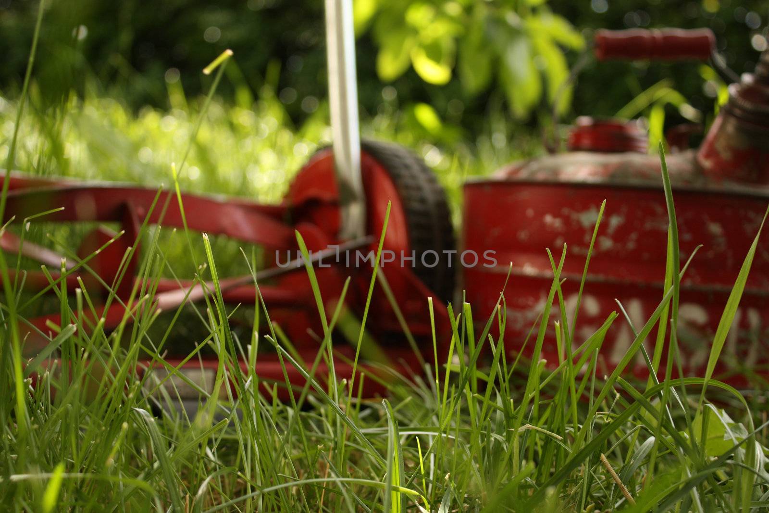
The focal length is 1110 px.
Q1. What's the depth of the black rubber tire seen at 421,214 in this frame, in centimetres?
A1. Looks like 85.5 cm.

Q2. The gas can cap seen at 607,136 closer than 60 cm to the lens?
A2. no

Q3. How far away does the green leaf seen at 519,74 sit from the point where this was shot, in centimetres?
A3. The depth is 118.4 cm.

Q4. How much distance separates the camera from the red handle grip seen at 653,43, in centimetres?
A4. Depth: 89.4 cm.

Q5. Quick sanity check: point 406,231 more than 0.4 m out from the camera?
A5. yes

